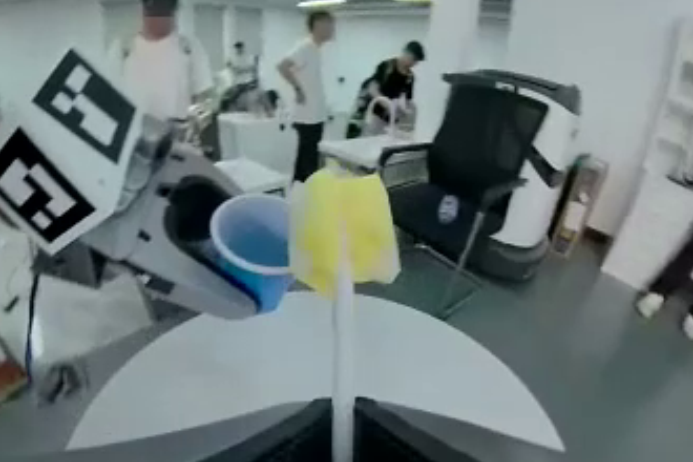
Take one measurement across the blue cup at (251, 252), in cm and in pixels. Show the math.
True size ≈ 7.4 cm
Endpoints: (248, 195), (254, 298)
Size in the image = √((254 - 248)² + (298 - 195)²) = 103 px
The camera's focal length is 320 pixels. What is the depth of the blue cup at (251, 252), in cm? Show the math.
Distance from the camera = focal length · true size / size in the image = 320 · 7.4 / 103 = 23.0 cm
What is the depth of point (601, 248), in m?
2.167
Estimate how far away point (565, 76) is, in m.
2.044
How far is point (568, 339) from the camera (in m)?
1.361
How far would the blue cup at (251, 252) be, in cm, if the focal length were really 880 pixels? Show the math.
Distance from the camera = focal length · true size / size in the image = 880 · 7.4 / 103 = 63.2 cm
